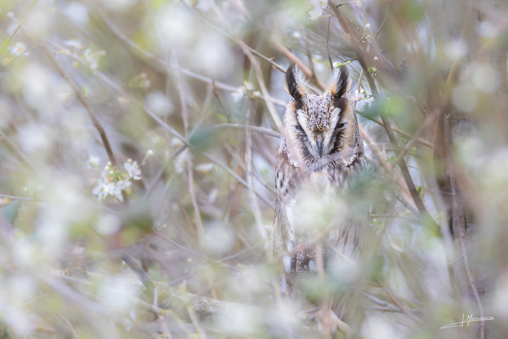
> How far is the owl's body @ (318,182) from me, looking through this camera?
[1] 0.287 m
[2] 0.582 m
[2]
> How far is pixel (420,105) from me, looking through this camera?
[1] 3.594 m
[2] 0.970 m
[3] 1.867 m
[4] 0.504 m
[4]
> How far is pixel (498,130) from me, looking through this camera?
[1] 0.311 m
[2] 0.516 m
[2]
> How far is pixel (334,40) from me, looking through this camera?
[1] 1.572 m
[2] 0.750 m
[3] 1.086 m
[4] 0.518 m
[4]
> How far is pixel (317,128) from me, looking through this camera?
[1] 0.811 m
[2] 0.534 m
[2]
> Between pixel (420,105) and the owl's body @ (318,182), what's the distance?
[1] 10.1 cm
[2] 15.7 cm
[2]
